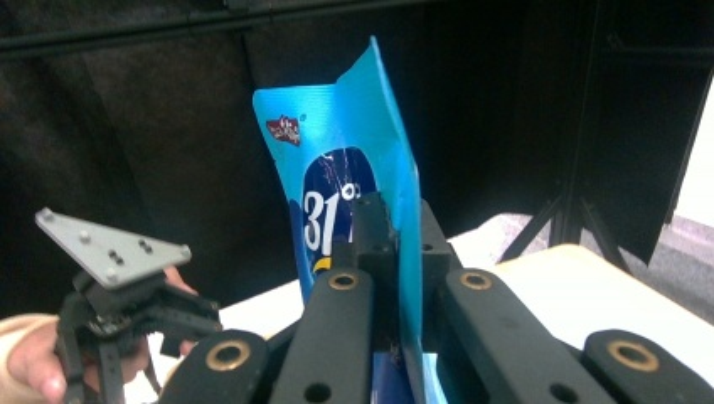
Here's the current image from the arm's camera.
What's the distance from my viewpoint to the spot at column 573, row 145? about 122.0 centimeters
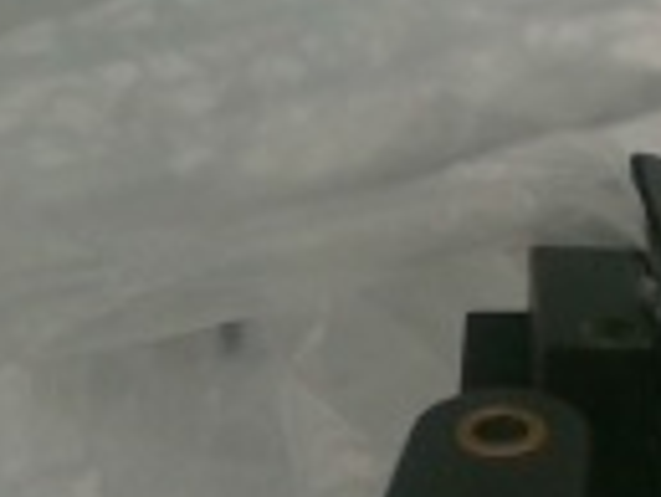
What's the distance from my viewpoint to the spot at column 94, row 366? about 15.9 centimeters
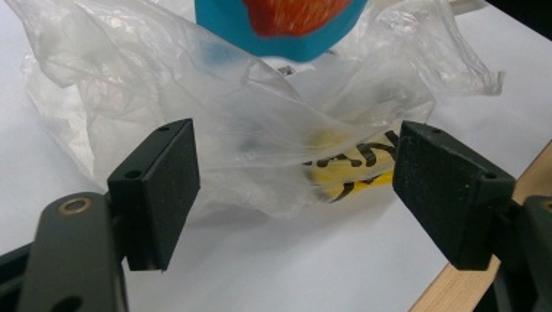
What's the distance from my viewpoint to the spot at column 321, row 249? about 19.6 centimeters
